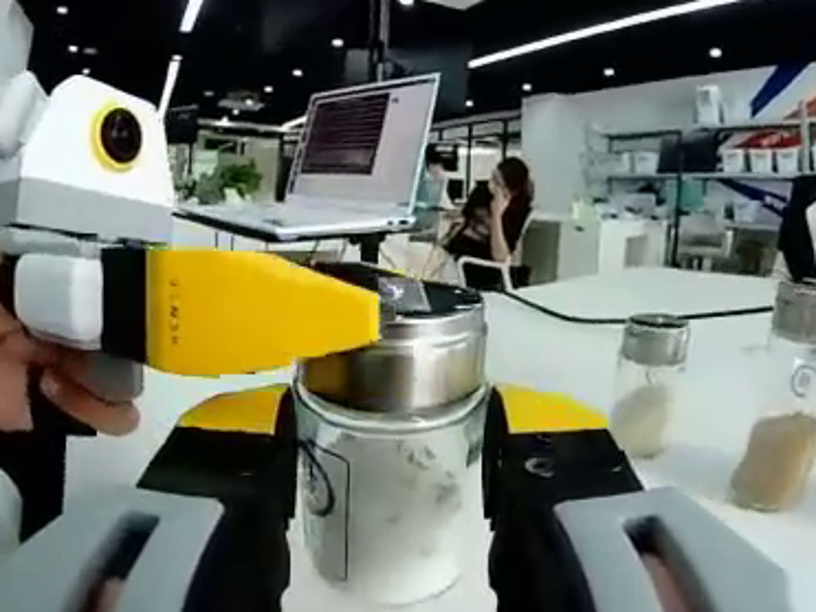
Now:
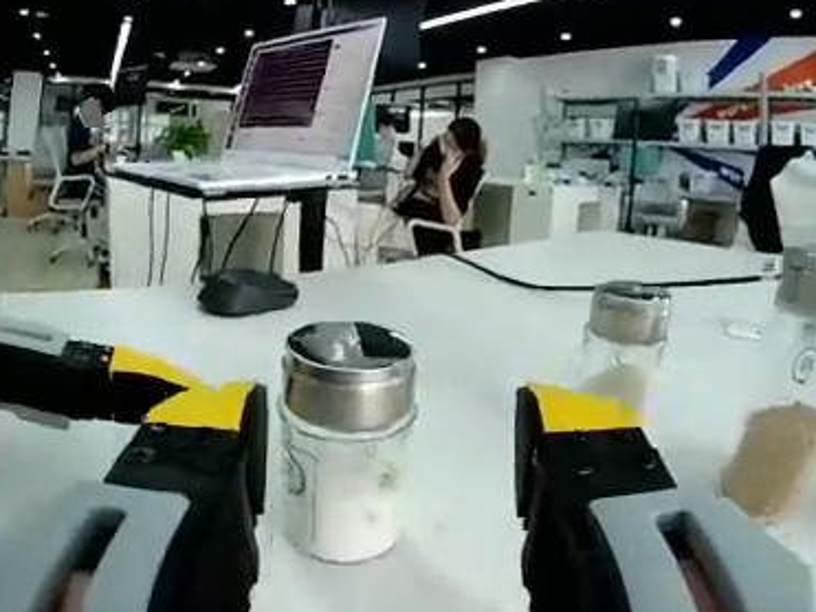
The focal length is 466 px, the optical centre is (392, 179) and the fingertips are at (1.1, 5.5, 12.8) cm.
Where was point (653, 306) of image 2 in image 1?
[673, 333]
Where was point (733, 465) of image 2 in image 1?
[742, 466]
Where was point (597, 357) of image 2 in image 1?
[628, 378]
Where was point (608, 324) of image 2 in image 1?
[636, 350]
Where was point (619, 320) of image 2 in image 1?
[645, 346]
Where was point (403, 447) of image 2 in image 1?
[467, 446]
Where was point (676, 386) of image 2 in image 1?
[696, 401]
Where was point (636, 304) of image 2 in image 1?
[658, 332]
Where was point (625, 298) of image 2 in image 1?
[648, 327]
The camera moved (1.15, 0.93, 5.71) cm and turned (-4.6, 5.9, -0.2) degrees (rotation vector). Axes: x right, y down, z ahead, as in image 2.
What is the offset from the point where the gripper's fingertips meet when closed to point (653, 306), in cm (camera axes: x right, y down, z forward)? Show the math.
In image 1: (673, 333)
Lens distortion: too large to triangulate
Estimated depth: about 19.4 cm
Right of the camera: about 12.6 cm
Down from the camera: about 6.1 cm
From the fingertips = (right, down, depth) - fingertips = (12.6, 6.1, 19.4) - (1.1, 5.5, 12.8) = (11.5, 0.6, 6.6) cm
Between the fingers? no
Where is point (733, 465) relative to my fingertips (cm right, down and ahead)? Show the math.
In image 1: (742, 466)
Lens distortion: too large to triangulate
Estimated depth: about 14.1 cm
Right of the camera: about 15.9 cm
Down from the camera: about 13.3 cm
From the fingertips = (right, down, depth) - fingertips = (15.9, 13.3, 14.1) - (1.1, 5.5, 12.8) = (14.8, 7.8, 1.3) cm
Between the fingers? no
